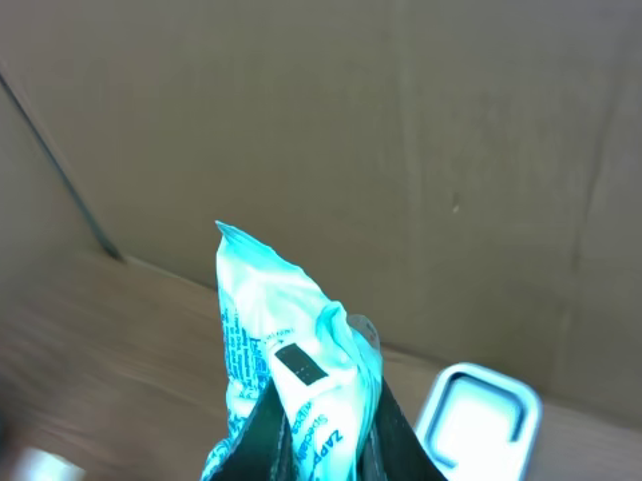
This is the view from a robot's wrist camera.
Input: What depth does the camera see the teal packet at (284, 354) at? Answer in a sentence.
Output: I'd say 8.0 centimeters.
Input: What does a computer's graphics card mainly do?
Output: It renders images for display.
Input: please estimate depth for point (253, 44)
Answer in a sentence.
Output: It's 37.8 centimeters away.
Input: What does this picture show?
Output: A crinkled teal and white packet with printed text is at the dark gripper fingers, in front of a plain brownish surface.
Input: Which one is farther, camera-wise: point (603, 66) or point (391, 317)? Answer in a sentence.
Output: That would be point (391, 317).
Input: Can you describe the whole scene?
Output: A shiny, crumpled packet in teal and white is at the gripper at the bottom of the view. A pale object with rounded corners and a dark outline on it is to the right, and a plain brownish wall-like surface fills most of the background. The lower left is blurry, with a pale shape near the corner.
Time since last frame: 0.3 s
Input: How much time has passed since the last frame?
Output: It has been 0.3 s since the last frame.
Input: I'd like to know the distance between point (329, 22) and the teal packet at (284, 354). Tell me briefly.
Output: Close to 31.2 centimeters.
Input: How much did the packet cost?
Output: Can't tell from the photo.
